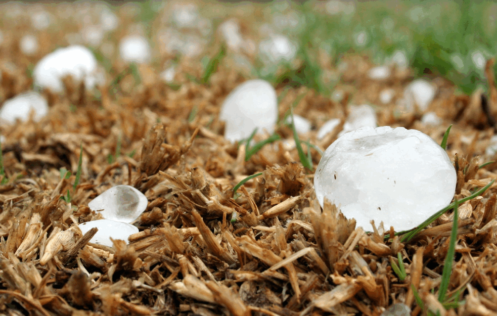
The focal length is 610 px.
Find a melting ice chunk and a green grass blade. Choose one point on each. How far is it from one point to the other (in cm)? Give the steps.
Melting ice chunk: at (386, 177), depth ≈ 19.5 cm
Green grass blade: at (449, 257), depth ≈ 17.9 cm
Offset across the image ≈ 2.8 cm
Depth offset = 19.5 − 17.9 = 1.6 cm
Total distance = √(offset across the image² + depth offset²) = √(2.8² + 1.6²) = 3.2 cm
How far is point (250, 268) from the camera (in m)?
0.201
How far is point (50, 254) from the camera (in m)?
0.205
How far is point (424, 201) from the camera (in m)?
0.195
